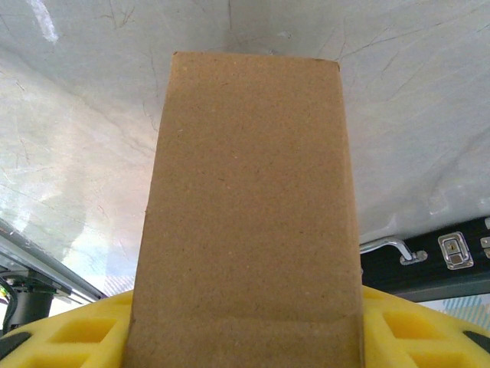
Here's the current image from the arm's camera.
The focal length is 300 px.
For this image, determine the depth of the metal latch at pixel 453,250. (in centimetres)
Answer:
34.6
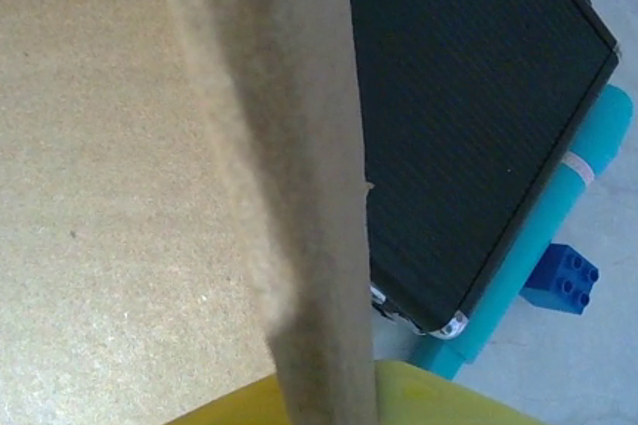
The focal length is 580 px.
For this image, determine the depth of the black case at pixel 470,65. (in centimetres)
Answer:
28.2
